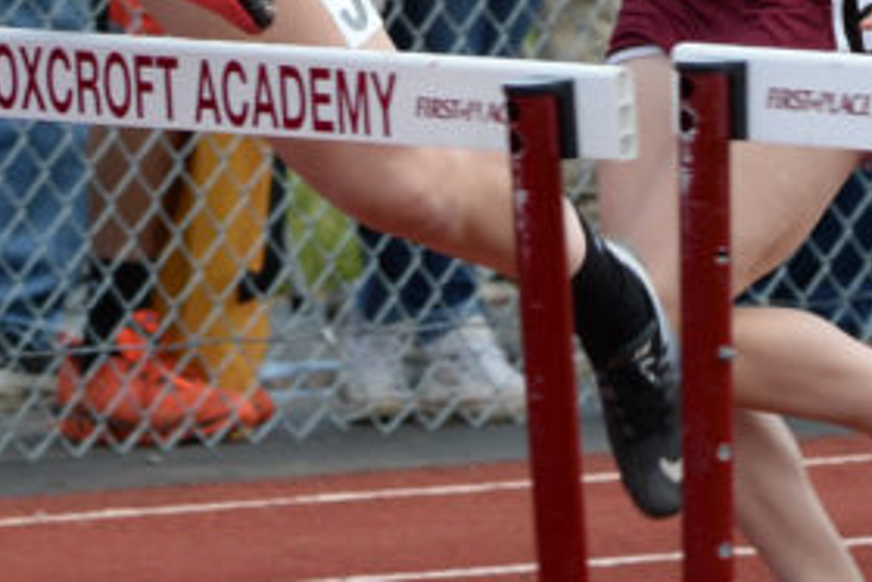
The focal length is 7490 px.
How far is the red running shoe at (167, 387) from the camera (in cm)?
1332.0
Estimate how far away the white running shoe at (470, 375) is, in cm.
1357.8
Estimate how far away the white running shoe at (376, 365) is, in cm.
1350.0
